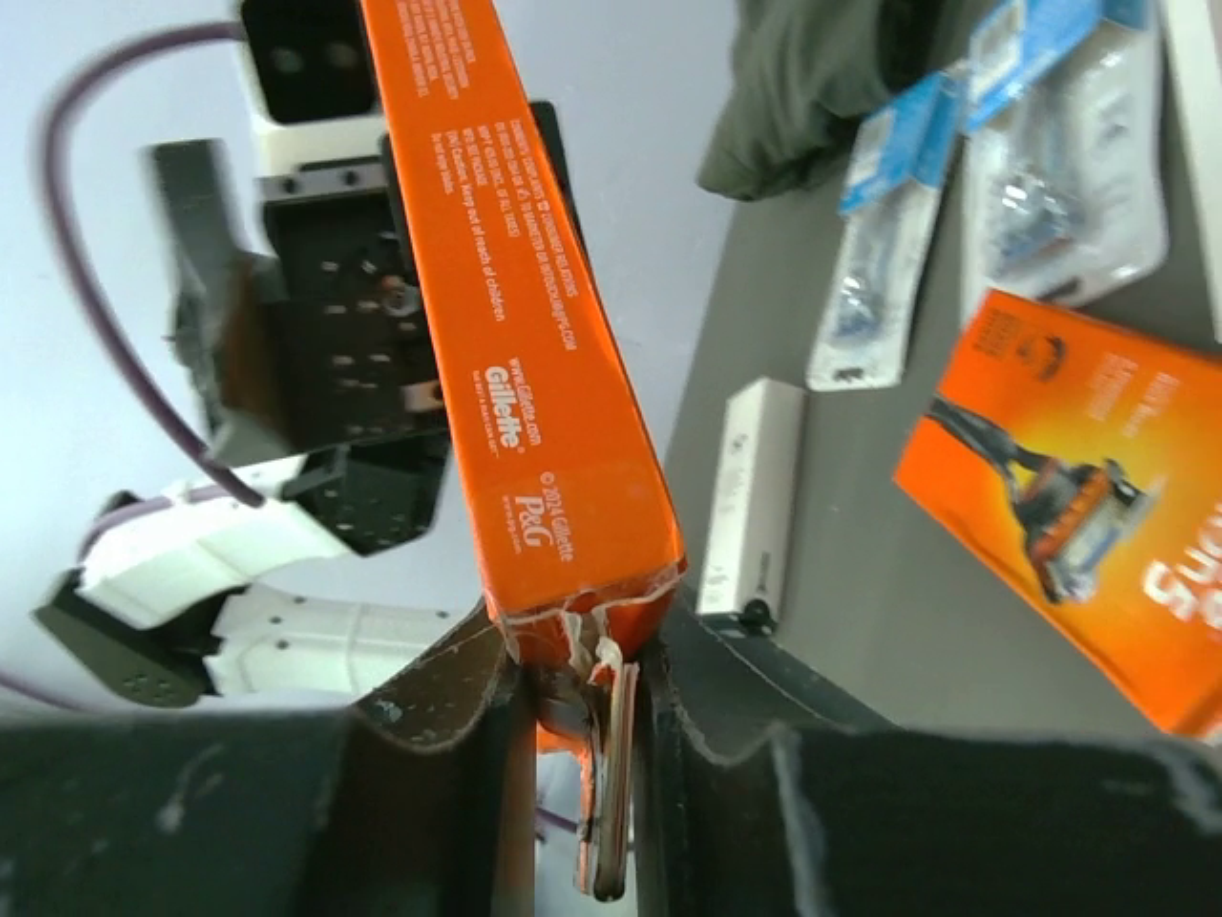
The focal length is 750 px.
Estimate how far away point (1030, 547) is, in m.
0.279
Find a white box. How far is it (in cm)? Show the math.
Pixel: (760, 434)
Edge pixels: (735, 624), (772, 380)
Span in the image = √((772 − 735)² + (624 − 380)²) = 247 px
Real span ≈ 16.8 cm
Depth = focal length × real span ÷ span in the image = 750 × 16.8 ÷ 247 = 51.0 cm
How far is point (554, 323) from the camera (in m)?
0.102
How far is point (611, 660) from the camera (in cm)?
9.4
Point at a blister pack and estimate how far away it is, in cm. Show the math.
Pixel: (905, 142)
Edge pixels: (848, 388), (918, 83)
Span in the image = √((918 − 848)² + (388 − 83)²) = 313 px
Real span ≈ 19.0 cm
Depth = focal length × real span ÷ span in the image = 750 × 19.0 ÷ 313 = 45.5 cm
